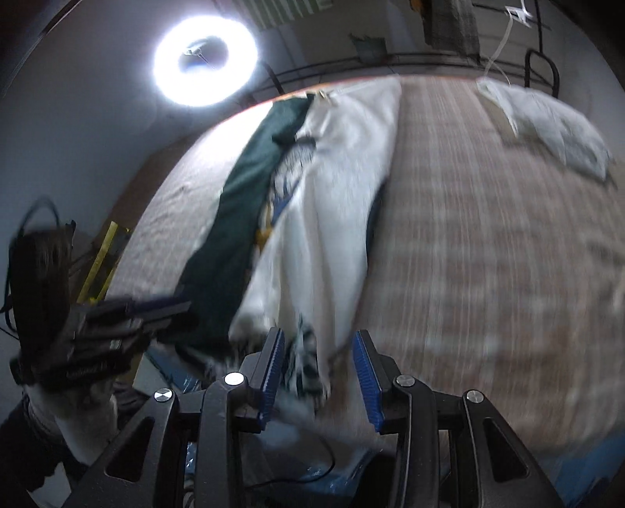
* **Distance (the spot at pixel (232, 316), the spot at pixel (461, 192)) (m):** 0.26
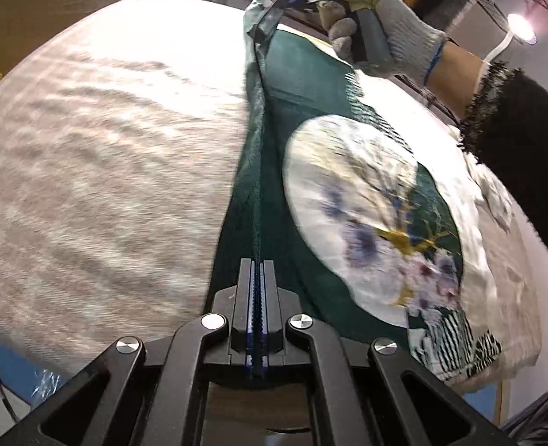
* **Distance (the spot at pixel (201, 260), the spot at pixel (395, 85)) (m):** 0.58
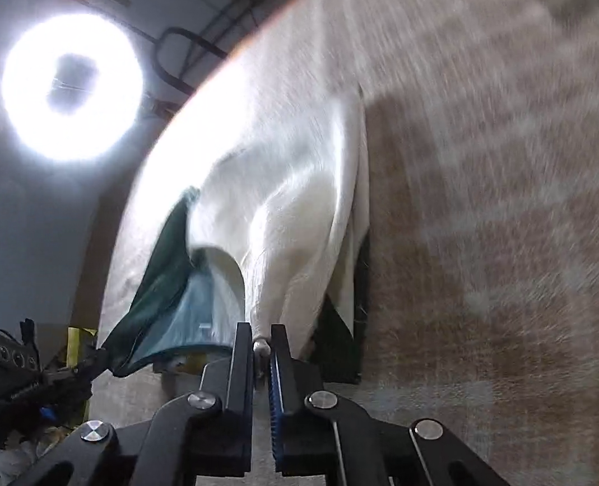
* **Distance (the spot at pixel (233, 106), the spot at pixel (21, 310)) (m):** 2.51
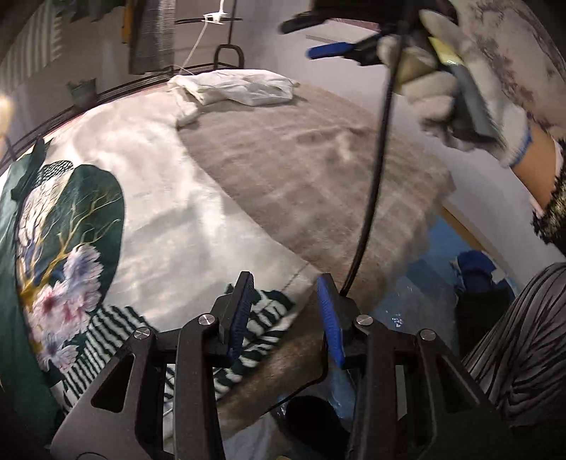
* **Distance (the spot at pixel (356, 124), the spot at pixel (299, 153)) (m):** 0.21
